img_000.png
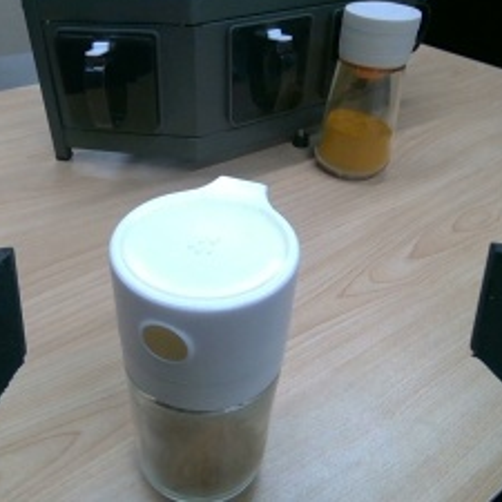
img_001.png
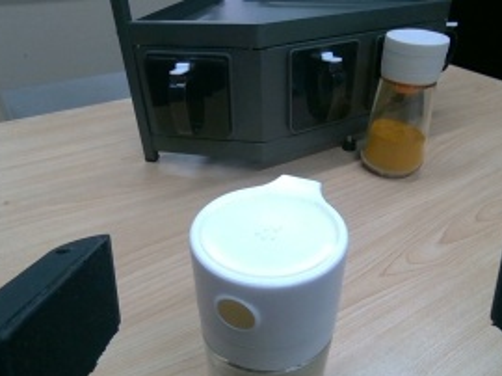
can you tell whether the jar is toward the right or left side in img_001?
Right
